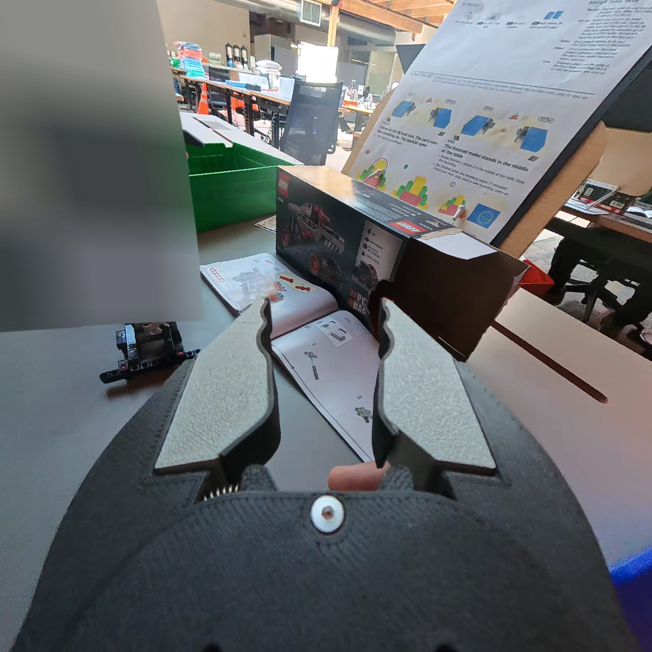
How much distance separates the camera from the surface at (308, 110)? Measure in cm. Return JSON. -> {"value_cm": 160.9}
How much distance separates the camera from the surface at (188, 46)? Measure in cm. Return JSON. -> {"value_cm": 494.6}
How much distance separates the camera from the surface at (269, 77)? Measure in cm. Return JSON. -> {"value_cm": 423.8}
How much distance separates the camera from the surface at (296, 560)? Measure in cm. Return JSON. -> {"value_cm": 4.4}
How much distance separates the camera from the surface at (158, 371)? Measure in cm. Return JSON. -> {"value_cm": 28.1}
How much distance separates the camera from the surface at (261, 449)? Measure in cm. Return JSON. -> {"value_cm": 7.2}
